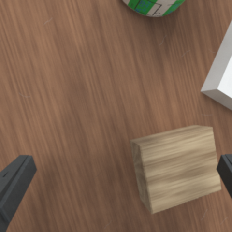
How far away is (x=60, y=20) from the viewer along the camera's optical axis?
0.14 m

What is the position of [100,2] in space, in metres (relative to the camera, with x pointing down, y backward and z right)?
(-0.086, -0.149, -0.011)

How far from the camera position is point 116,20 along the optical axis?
152 mm

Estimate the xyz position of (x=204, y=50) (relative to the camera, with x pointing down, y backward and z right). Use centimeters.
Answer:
(-5.9, -17.0, 7.9)

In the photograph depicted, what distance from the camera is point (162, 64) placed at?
0.530 feet

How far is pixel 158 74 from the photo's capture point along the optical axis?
161 mm

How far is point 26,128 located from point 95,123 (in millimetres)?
48

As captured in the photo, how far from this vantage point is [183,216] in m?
0.17

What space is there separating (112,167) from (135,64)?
0.08 meters

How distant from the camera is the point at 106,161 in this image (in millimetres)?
154

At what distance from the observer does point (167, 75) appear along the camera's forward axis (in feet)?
0.54

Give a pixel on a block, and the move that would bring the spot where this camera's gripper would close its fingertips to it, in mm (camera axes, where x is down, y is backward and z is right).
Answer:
(175, 166), offset (12, -36, 37)

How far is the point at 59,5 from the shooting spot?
143 millimetres
